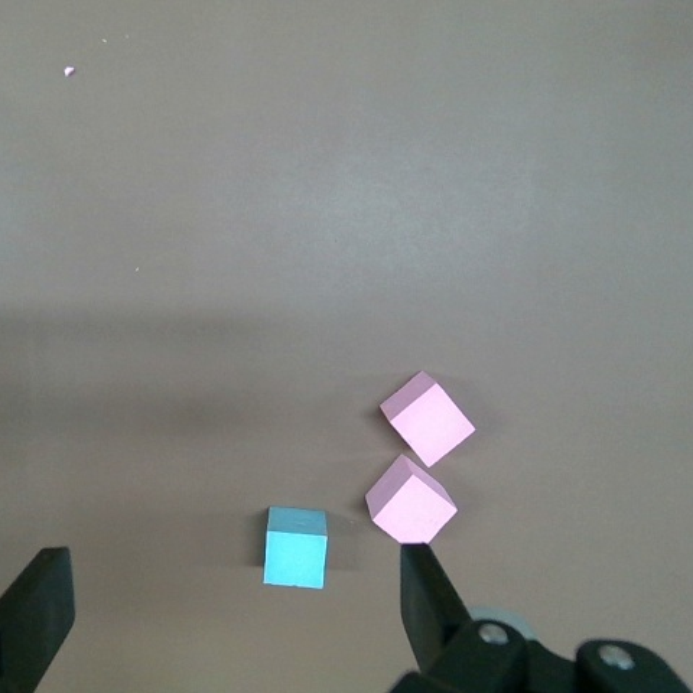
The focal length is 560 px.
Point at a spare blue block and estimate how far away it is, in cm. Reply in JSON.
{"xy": [295, 546], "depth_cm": 56.3}
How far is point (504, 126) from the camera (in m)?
0.547
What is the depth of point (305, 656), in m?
0.642
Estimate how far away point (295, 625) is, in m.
0.636
